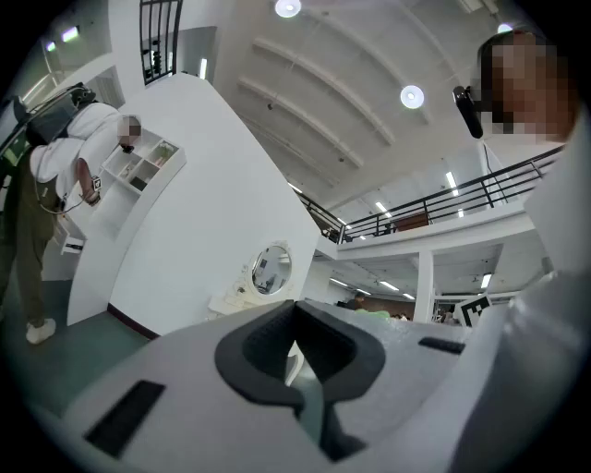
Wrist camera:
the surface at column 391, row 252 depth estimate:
2.95 metres.
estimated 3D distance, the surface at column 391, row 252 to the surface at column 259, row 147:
3.52 metres.
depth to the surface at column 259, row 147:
1.83 metres.
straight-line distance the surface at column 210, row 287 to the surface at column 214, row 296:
0.11 metres.
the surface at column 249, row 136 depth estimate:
1.78 metres.
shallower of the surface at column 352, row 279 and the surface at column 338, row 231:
The surface at column 338, row 231.
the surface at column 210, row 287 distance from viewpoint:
1.23 metres.
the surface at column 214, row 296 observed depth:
1.18 metres.
